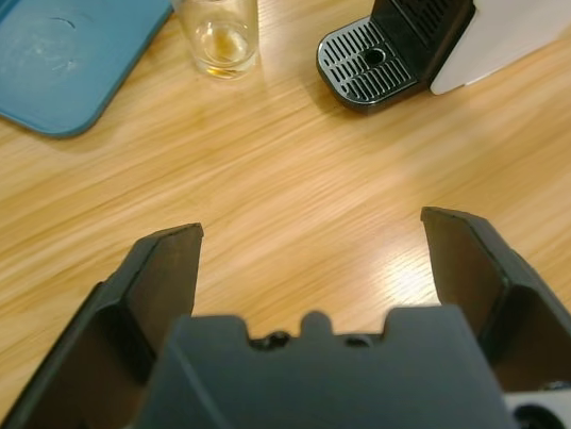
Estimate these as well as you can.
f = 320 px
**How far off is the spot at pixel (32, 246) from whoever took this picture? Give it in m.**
about 0.280 m

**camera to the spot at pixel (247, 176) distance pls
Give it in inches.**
about 11.9 in

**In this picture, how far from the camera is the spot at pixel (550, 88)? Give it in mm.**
about 337 mm

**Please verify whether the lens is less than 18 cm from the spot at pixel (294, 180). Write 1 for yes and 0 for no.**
0

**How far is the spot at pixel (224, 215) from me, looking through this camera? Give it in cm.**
about 29.0 cm

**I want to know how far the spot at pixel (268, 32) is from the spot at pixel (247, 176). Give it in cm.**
about 16.1 cm

